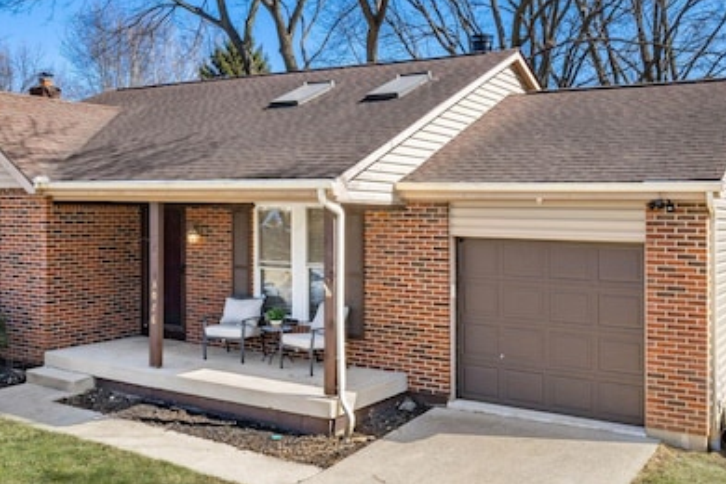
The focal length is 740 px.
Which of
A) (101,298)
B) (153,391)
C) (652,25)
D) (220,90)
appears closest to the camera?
(153,391)

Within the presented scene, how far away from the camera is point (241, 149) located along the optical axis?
9.57 m

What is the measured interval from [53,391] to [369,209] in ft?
15.8

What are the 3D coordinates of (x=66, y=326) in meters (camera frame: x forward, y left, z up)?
(10.76, 4.40, -1.25)

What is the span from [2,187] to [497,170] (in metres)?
7.33

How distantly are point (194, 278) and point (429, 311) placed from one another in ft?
12.8

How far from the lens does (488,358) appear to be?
8.79 m

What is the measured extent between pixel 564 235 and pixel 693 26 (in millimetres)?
18427

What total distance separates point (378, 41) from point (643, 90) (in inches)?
561

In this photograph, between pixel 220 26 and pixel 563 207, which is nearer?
pixel 563 207

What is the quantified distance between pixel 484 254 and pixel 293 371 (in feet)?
9.21

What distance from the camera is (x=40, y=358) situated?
10562 millimetres

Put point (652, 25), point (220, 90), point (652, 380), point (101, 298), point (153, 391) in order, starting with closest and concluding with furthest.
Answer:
point (652, 380), point (153, 391), point (101, 298), point (220, 90), point (652, 25)

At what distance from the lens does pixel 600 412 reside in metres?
8.19

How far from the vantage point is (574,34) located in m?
23.3

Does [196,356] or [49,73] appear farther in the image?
[49,73]

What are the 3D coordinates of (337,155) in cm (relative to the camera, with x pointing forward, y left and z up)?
(839, 29, 99)

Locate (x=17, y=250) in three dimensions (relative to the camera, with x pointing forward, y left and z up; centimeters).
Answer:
(1080, 518, -12)

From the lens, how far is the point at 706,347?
24.4 ft

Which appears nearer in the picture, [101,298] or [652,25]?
[101,298]

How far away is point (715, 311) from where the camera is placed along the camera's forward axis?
7.74m

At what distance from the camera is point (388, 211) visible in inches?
362

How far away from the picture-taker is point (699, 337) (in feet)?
24.5
